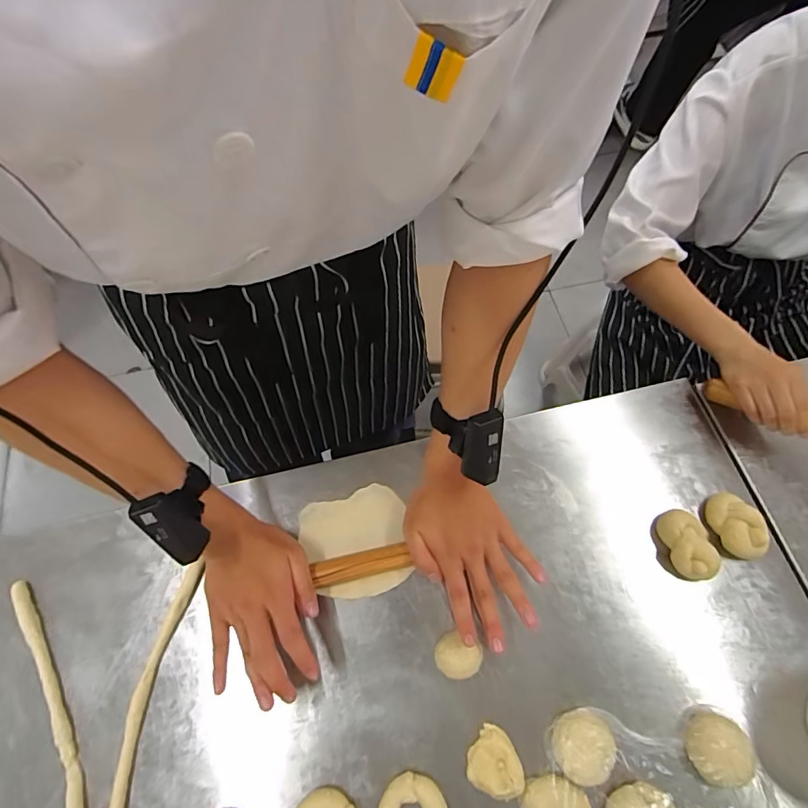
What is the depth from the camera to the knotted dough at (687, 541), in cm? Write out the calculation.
Edge pixels: (668, 510), (706, 581)
True span across the view ≈ 8.7 cm
Span in the image = √((706 - 668)² + (581 - 510)²) = 81 px
Focal length ≈ 480 px
Depth = focal length × true span / span in the image = 480 × 8.7 / 81 = 51.6 cm
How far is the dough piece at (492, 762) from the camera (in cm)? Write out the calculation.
Edge pixels: (496, 725), (497, 800)
True span across the view ≈ 7.0 cm
Span in the image = √((497 - 496)² + (800 - 725)²) = 75 px
Depth = focal length × true span / span in the image = 480 × 7.0 / 75 = 44.8 cm
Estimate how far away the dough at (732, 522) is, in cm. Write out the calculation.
Edge pixels: (715, 493), (759, 558)
True span across the view ≈ 8.6 cm
Span in the image = √((759 - 715)² + (558 - 493)²) = 78 px
Depth = focal length × true span / span in the image = 480 × 8.6 / 78 = 52.9 cm
